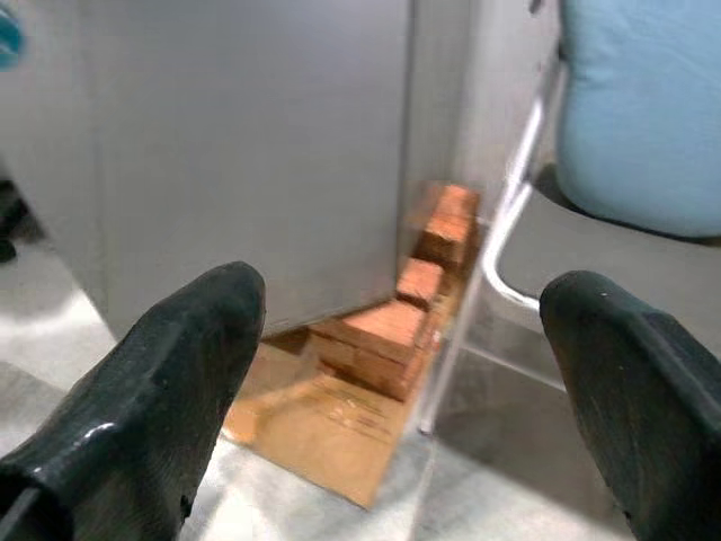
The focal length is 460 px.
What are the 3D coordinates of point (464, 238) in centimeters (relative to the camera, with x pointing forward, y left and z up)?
(95.4, -21.9, 6.1)

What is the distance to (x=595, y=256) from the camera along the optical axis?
1.898 ft

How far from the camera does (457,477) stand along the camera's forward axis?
0.779 meters

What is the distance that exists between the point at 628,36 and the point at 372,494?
2.479 ft

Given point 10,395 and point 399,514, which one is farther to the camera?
point 10,395

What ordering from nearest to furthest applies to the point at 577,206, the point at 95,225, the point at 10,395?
the point at 95,225 < the point at 577,206 < the point at 10,395

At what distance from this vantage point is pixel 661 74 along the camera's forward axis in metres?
0.538

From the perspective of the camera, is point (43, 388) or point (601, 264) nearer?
point (601, 264)

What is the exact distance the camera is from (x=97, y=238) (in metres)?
0.529

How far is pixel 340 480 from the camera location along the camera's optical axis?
780 millimetres

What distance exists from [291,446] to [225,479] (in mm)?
122

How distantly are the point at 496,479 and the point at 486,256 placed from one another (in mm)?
426

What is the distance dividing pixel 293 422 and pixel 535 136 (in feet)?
2.120

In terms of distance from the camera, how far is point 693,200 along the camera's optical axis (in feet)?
1.857

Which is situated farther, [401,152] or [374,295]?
[374,295]

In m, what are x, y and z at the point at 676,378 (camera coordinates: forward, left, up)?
(0.062, -0.044, -0.015)

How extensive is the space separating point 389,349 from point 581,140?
433 mm

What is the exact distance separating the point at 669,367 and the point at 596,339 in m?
0.017

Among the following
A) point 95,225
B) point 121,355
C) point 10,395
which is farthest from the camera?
point 10,395

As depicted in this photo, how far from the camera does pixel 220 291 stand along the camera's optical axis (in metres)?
0.084

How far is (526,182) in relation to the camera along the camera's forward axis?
0.696m

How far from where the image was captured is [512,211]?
2.144 ft

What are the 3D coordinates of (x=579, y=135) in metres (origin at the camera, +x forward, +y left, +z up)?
(0.603, -0.293, 0.176)
